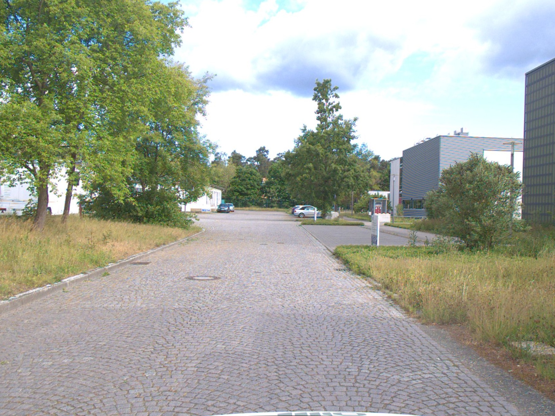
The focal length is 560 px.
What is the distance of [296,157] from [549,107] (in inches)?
1033

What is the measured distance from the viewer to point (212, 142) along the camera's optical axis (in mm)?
28133

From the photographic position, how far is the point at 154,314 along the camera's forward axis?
804cm

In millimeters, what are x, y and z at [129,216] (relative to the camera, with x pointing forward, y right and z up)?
(28195, -7394, -390)

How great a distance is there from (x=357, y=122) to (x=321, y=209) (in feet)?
30.1

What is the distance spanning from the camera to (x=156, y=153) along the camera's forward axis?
91.8 feet

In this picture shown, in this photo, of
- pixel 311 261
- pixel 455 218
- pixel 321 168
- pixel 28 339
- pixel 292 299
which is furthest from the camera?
pixel 321 168

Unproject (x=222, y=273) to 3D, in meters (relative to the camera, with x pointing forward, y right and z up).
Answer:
(13.27, -1.29, -1.48)

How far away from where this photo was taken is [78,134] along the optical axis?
2071 cm

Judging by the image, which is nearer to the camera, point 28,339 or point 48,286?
point 28,339

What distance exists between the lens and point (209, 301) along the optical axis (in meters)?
9.18

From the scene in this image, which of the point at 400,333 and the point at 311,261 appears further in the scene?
the point at 311,261

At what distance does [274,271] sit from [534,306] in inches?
304

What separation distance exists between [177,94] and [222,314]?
1451cm

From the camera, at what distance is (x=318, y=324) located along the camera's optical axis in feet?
23.9

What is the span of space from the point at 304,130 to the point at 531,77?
24371mm

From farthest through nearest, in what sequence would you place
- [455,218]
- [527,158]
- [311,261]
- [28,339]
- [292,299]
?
[527,158]
[455,218]
[311,261]
[292,299]
[28,339]

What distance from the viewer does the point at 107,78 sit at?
19259mm

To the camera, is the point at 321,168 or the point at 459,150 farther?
the point at 459,150

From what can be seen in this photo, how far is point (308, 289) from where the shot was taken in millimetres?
10843

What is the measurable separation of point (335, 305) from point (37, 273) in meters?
5.70

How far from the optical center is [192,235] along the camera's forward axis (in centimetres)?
2744

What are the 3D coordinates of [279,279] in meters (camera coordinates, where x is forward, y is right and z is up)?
(12.40, 0.04, -1.50)
